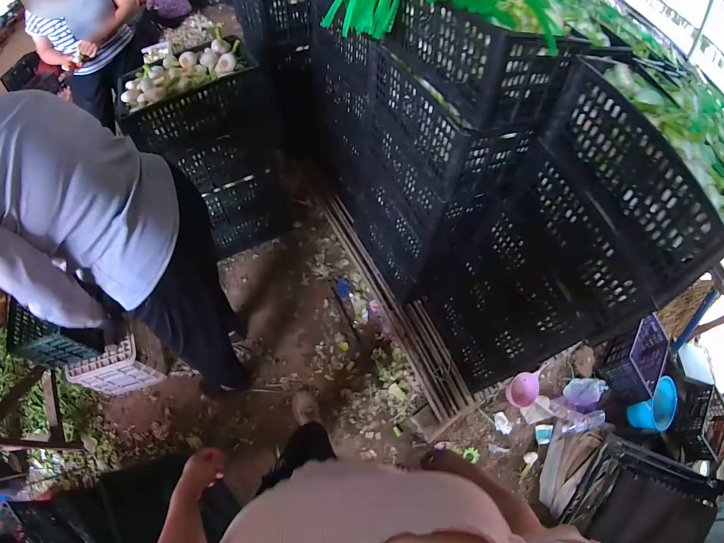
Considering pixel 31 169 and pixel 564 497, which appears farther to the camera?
pixel 564 497

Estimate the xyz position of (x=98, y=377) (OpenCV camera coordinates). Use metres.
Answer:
(-1.030, 0.426, 1.049)

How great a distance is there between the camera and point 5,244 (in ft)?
1.016

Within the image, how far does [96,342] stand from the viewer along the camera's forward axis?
878 millimetres

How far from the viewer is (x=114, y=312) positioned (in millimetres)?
689

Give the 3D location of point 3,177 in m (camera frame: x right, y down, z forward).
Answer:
(-0.495, -0.145, 0.280)

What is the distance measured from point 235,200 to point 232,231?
0.610 ft

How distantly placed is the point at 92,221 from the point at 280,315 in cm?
118.0

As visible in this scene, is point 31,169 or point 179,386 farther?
point 179,386

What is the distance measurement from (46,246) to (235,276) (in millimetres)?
1235

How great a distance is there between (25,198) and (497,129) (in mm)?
878

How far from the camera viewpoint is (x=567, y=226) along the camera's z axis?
0.698 m

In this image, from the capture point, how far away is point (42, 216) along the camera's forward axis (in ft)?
1.181

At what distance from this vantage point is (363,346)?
1.505m

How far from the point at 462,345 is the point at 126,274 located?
121.7cm

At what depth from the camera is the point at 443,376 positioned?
1.363 meters

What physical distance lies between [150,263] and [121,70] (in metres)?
1.244

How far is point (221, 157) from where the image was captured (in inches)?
45.14

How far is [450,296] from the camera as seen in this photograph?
1354 millimetres

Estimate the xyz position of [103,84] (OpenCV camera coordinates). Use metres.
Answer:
(-1.270, -1.001, 1.232)
